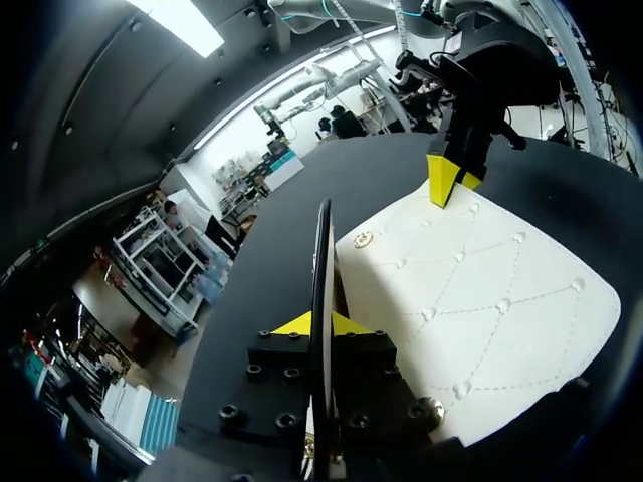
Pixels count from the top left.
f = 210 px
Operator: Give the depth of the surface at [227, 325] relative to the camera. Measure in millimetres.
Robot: 336
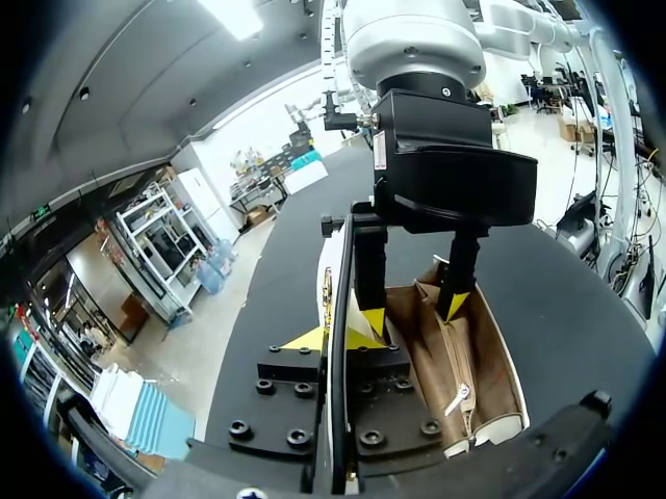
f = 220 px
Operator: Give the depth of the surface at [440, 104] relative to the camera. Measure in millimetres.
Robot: 94
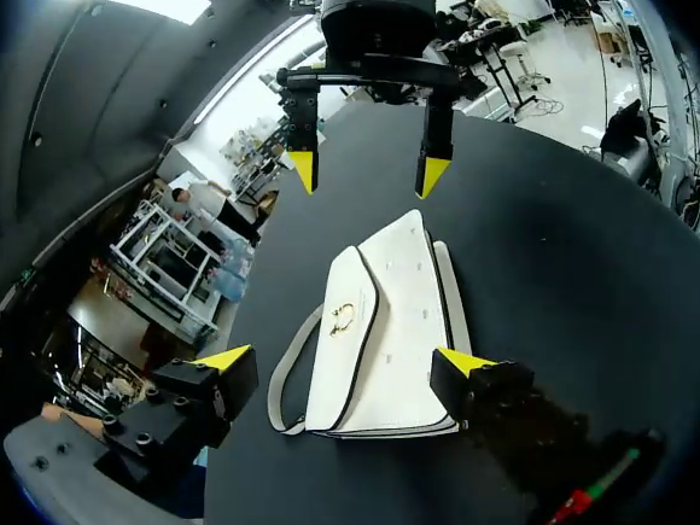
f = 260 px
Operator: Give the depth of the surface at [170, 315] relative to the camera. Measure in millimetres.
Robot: 2631
